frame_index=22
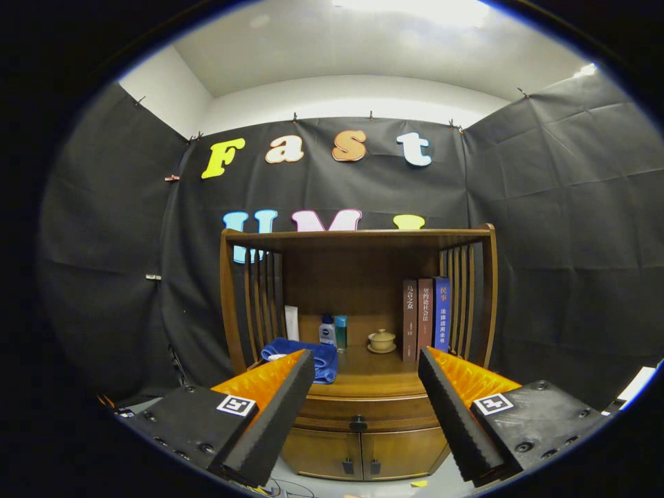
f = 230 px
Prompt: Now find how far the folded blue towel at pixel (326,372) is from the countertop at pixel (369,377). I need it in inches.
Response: Looks like 4.2 inches.

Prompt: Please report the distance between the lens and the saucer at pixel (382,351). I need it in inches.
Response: Maybe 23.6 inches.

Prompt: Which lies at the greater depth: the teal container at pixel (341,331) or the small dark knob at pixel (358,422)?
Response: Probably the teal container.

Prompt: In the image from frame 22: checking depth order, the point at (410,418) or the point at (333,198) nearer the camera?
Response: The point at (410,418), it seems.

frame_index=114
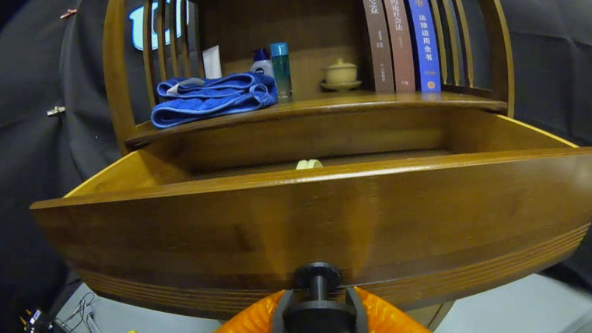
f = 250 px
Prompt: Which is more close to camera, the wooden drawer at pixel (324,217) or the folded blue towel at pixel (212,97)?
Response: The closer one is the wooden drawer.

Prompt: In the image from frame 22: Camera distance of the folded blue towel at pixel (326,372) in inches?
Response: Close to 17.9 inches.

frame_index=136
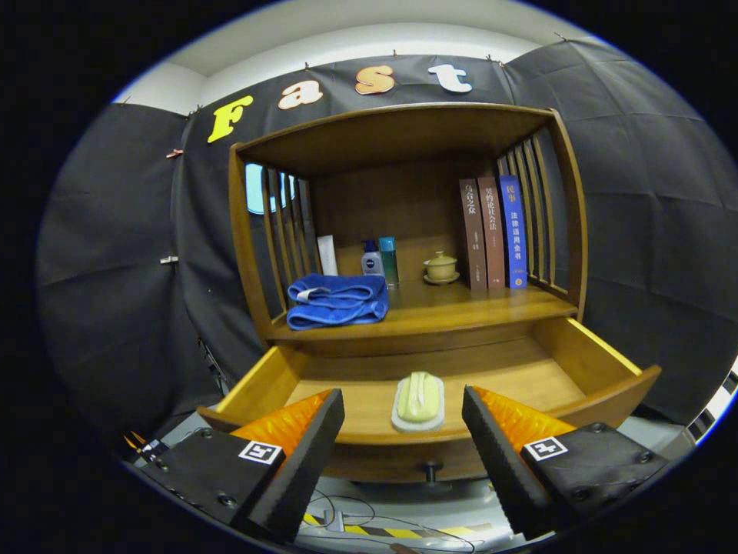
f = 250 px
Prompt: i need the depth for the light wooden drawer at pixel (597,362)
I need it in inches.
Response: The depth is 8.3 inches.

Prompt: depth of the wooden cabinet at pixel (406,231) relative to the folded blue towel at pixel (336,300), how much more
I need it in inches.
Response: 8.9 inches farther.

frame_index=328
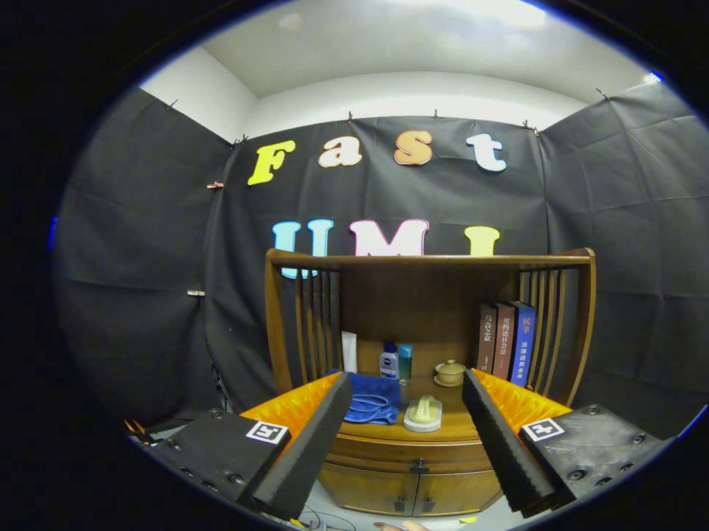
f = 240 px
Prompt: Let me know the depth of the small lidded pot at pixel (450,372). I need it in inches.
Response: Roughly 20.8 inches.

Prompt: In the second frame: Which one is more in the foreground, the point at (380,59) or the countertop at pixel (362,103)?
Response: Going with the countertop at pixel (362,103).

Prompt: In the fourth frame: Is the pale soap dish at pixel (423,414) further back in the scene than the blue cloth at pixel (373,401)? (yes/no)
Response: No

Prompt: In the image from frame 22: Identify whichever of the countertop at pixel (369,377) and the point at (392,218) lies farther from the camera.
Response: The point at (392,218).

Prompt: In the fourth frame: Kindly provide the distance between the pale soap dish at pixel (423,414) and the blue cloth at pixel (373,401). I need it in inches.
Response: approx 4.4 inches

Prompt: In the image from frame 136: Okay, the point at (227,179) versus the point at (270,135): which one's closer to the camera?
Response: Going with the point at (270,135).

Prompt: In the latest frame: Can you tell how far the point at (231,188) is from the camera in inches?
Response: The depth is 50.4 inches.

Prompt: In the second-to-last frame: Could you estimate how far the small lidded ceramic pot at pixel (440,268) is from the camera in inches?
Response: Approximately 22.6 inches.

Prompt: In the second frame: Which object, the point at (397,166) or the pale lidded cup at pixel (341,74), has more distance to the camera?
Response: Probably the pale lidded cup at pixel (341,74).

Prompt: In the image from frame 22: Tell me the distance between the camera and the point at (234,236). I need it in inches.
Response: 17.2 inches or so.

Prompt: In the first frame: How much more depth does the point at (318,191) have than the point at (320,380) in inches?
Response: About 28.3 inches.

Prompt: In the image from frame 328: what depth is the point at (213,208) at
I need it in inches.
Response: 49.3 inches from the camera.

